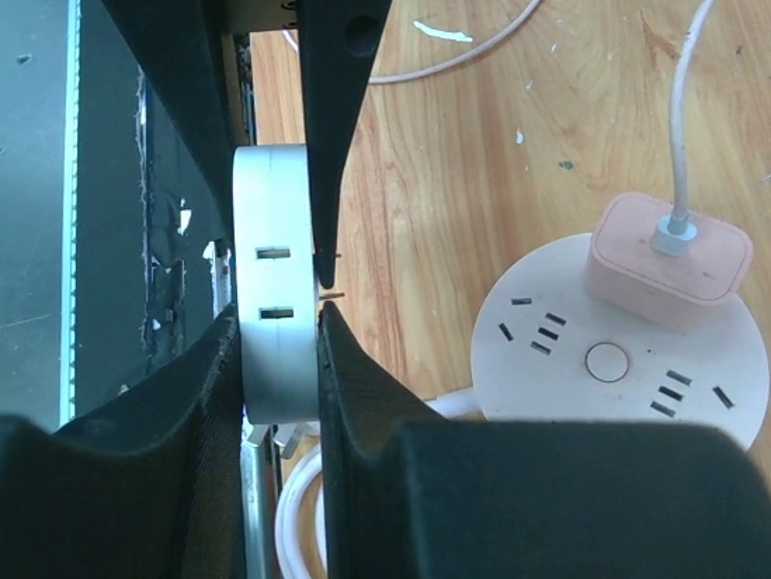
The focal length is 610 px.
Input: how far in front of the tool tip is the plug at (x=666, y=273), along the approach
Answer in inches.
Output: 1.2 inches
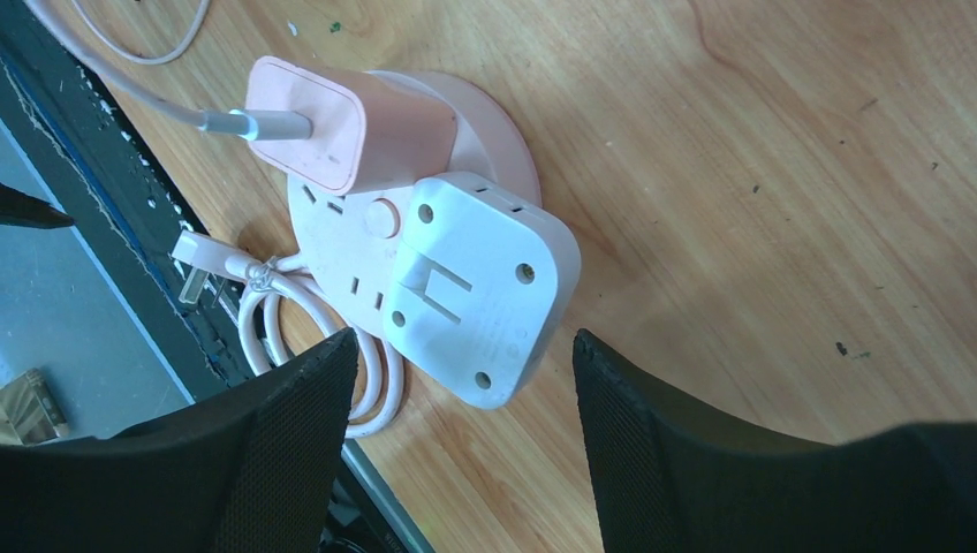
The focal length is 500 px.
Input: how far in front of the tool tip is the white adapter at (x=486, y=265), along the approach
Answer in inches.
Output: 0.4 inches
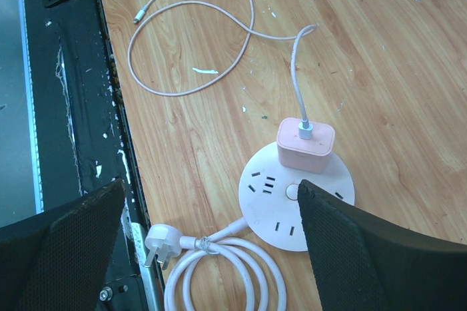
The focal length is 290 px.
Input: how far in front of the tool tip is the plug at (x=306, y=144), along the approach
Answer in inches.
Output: 2.5 inches
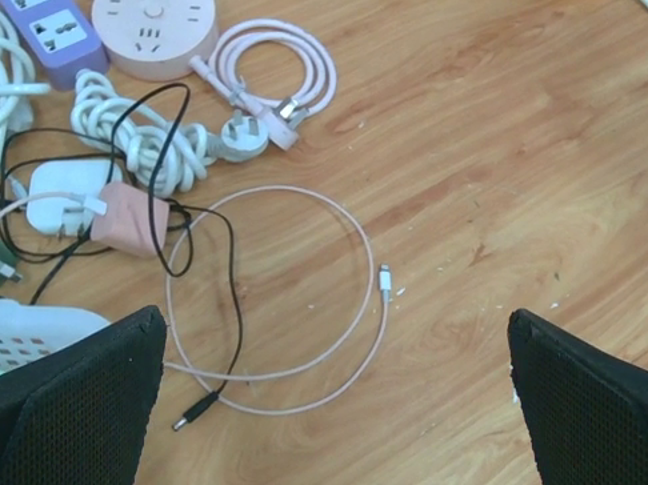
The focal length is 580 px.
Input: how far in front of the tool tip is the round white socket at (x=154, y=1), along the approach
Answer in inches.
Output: 14.6 inches
